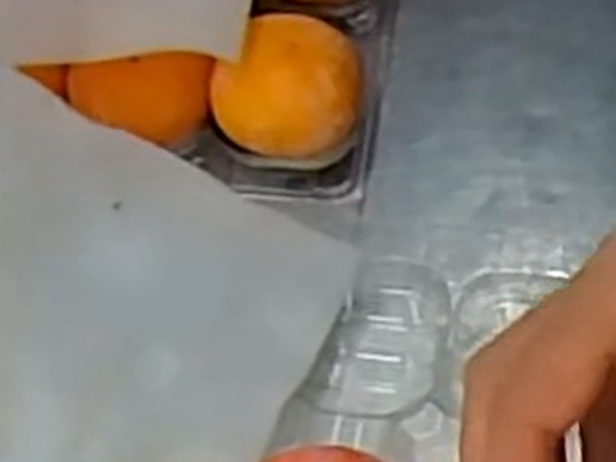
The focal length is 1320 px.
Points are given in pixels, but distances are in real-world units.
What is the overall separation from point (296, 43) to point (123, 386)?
13.4 centimetres

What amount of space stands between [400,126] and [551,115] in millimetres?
57

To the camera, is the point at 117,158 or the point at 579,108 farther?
the point at 579,108

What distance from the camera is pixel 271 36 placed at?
46.9cm

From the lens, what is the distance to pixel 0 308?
1.410 feet

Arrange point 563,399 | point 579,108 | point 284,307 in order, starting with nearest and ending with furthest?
point 563,399 < point 284,307 < point 579,108

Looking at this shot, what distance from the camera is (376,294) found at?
458 mm

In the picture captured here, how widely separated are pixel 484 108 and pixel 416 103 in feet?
0.084

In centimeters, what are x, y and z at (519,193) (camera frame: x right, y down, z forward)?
(7.7, -1.3, 47.6)

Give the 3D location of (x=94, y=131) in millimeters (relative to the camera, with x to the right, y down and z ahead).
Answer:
(-68, -32, 429)

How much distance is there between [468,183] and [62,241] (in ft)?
0.481

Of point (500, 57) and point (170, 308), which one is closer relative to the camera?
point (170, 308)

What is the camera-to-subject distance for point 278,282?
1.440ft

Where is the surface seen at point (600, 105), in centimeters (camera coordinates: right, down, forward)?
(11.0, -4.7, 48.9)

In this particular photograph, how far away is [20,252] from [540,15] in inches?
8.63

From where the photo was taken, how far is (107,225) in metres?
0.436

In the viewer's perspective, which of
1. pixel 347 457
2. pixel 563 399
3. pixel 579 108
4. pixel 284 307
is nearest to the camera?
pixel 563 399

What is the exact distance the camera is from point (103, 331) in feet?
1.409

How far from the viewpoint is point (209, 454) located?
1.354ft

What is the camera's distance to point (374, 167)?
48.6 cm

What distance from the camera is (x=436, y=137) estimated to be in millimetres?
492

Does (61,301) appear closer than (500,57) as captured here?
Yes
